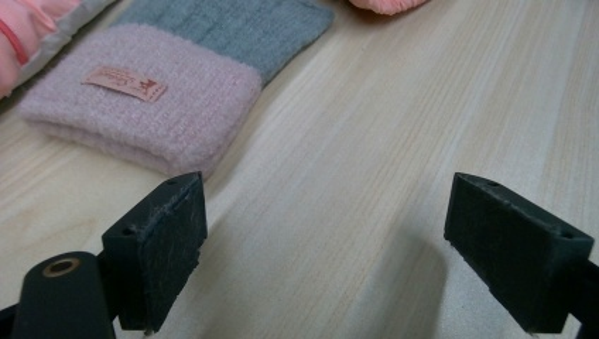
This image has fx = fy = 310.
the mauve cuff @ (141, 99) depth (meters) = 0.11
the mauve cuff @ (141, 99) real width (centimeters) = 7
